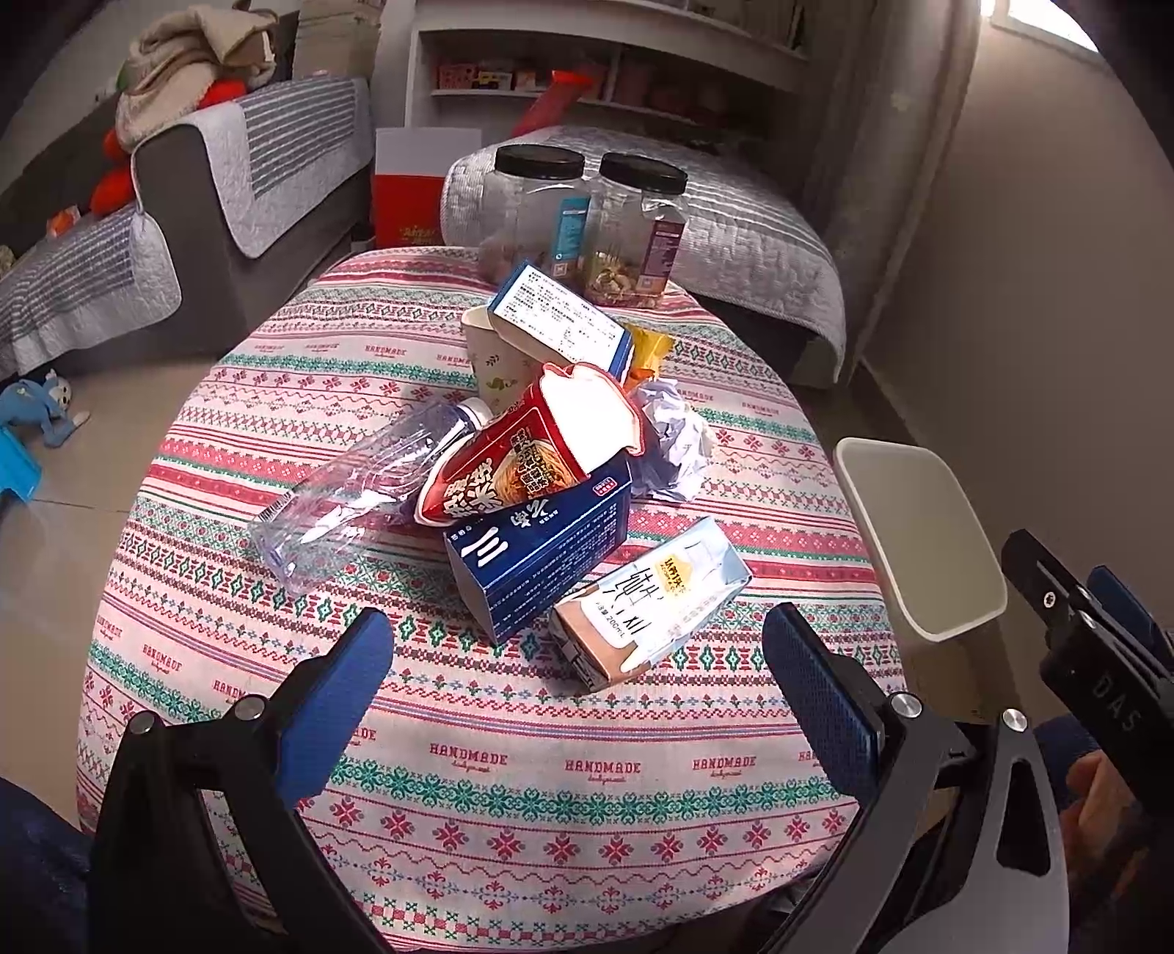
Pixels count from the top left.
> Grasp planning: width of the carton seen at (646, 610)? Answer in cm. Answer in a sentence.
Edge to edge, the carton seen at (646, 610) spans 5.5 centimetres.
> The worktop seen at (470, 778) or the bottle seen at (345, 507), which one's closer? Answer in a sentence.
In the depth comparison of the bottle seen at (345, 507) and the worktop seen at (470, 778), the closer one is the worktop.
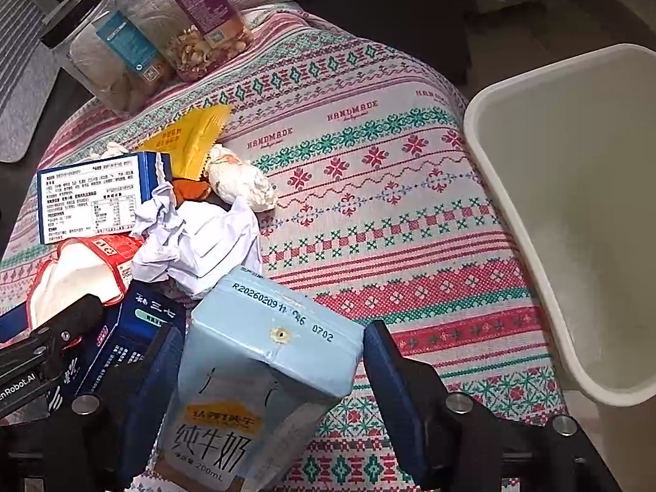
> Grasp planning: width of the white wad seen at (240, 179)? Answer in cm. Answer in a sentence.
Edge to edge, the white wad seen at (240, 179) spans 3.1 centimetres.
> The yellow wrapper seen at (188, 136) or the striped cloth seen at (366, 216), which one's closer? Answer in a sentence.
In the depth comparison of the striped cloth seen at (366, 216) and the yellow wrapper seen at (188, 136), the closer one is the striped cloth.
